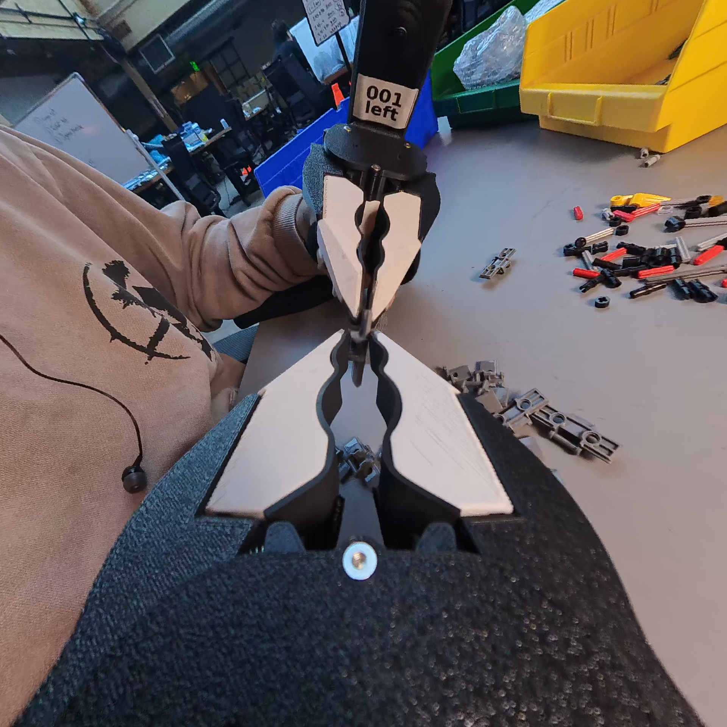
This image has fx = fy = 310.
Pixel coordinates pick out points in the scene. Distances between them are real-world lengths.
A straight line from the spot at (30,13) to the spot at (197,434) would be 757.2 centimetres long.
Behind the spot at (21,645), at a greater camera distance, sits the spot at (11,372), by 2.9 centimetres.
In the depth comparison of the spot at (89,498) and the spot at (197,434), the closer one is the spot at (89,498).
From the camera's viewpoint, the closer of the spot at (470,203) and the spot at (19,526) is the spot at (19,526).
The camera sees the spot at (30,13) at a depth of 413.0 centimetres.
